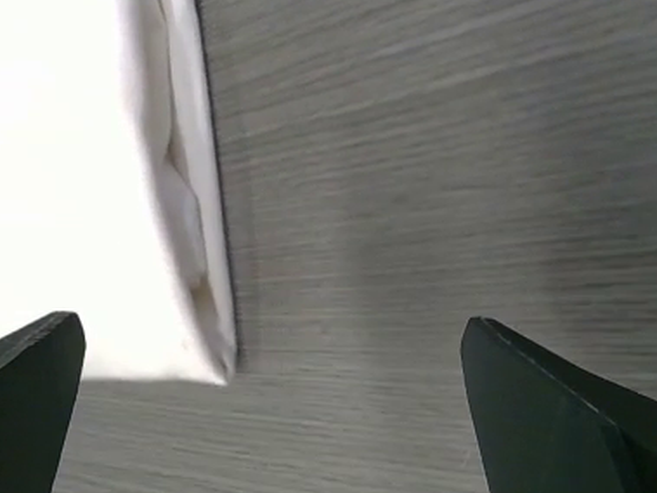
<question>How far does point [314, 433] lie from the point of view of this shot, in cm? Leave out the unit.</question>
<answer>23.3</answer>
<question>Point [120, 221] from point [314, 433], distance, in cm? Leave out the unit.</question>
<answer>10.3</answer>
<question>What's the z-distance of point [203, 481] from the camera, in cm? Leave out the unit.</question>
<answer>26.7</answer>
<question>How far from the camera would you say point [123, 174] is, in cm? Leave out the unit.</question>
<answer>24.1</answer>
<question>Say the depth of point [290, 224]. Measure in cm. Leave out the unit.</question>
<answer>23.5</answer>
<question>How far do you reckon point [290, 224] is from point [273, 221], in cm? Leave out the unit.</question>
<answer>0.8</answer>
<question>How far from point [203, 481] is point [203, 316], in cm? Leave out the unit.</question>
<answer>7.1</answer>
